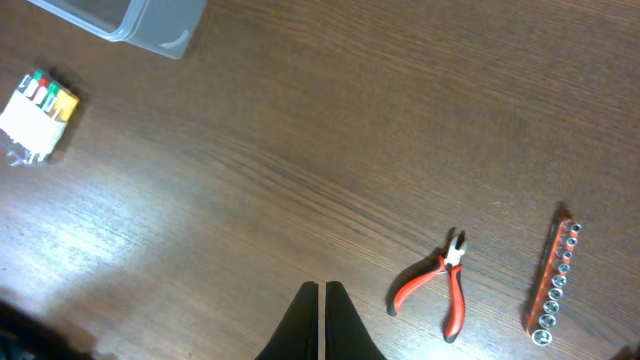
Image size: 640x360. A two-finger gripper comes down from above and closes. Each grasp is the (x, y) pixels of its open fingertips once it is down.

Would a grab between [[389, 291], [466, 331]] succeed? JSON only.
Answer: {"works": true}

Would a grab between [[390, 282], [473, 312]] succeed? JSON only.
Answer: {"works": true}

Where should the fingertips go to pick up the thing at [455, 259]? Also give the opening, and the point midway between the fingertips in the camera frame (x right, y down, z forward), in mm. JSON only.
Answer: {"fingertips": [[391, 279], [472, 305]], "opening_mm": 84, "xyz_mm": [119, 118, 337]}

